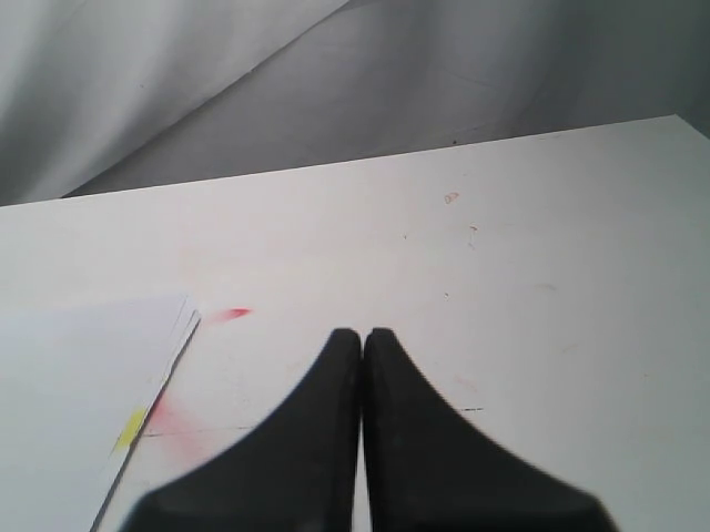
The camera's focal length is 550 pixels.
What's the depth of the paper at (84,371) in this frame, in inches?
16 inches
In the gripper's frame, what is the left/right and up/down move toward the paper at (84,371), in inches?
Left: 8 inches; down: 6 inches
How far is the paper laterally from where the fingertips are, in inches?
Left: 8 inches
